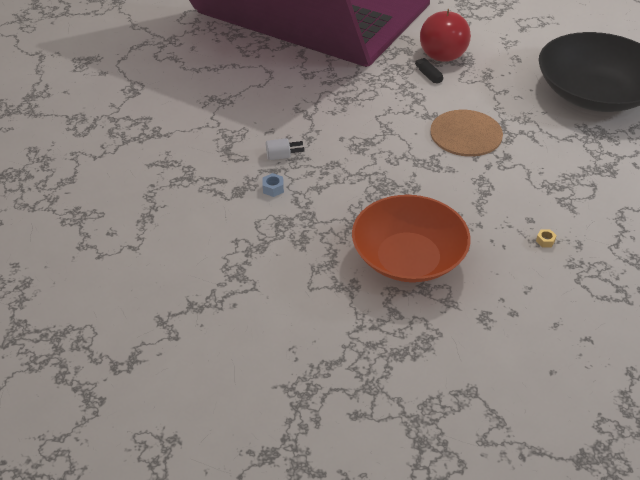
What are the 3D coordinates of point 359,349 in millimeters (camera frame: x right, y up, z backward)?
(41, -113, -834)

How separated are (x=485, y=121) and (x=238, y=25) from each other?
1.419ft

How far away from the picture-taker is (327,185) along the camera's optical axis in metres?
1.011

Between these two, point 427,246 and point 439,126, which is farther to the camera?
point 439,126

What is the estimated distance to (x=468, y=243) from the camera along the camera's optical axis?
888 millimetres

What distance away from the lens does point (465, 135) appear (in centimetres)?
107.1

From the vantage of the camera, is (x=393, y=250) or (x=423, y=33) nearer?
(x=393, y=250)

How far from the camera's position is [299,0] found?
1.103 metres

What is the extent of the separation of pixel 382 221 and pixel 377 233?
0.016 metres

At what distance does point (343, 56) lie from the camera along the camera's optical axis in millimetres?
1197

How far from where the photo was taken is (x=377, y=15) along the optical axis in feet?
4.162

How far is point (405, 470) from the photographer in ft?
2.421

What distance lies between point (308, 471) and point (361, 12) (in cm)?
78.7

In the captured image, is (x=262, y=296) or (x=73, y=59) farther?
(x=73, y=59)

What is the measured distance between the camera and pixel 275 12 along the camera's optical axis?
117.1cm

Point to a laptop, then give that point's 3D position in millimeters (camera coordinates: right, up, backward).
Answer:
(323, 23), at (5, 303, -1131)

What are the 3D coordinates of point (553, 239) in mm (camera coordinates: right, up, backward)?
(268, 1, -927)

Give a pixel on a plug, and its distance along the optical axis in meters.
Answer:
(429, 70), 1.160 meters

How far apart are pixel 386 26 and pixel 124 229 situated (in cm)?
54.3
